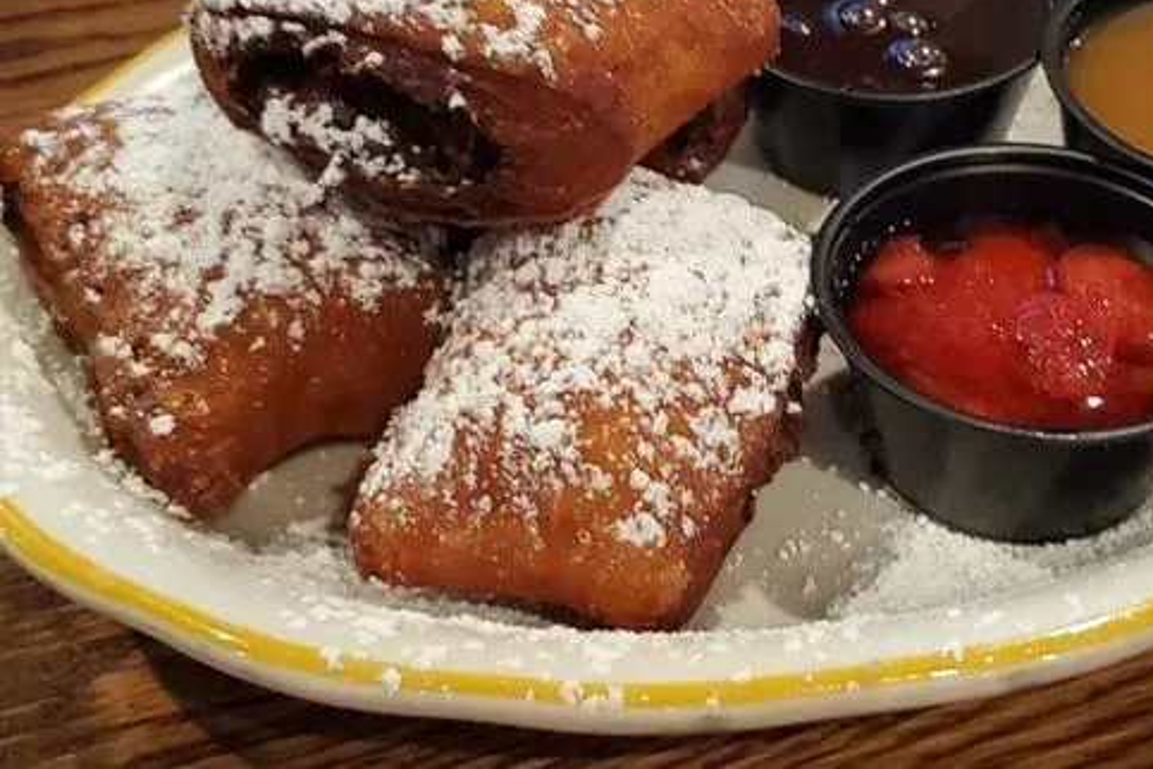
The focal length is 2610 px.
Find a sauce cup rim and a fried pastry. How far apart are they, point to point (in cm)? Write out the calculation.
Sauce cup rim: pixel (1104, 177), depth ≈ 38.2 cm
Fried pastry: pixel (476, 48), depth ≈ 33.2 cm
Difference in the image plane ≈ 9.0 cm
Depth difference = 38.2 - 33.2 = 5.0 cm
Total distance = sqrt(difference in the image plane^2 + depth difference^2) = sqrt(9.0^2 + 5.0^2) = 10.3 cm
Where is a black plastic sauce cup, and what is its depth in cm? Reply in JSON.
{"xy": [1013, 454], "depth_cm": 34.6}
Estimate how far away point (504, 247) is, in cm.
36.3
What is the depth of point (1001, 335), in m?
0.353
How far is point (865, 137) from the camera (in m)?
0.410
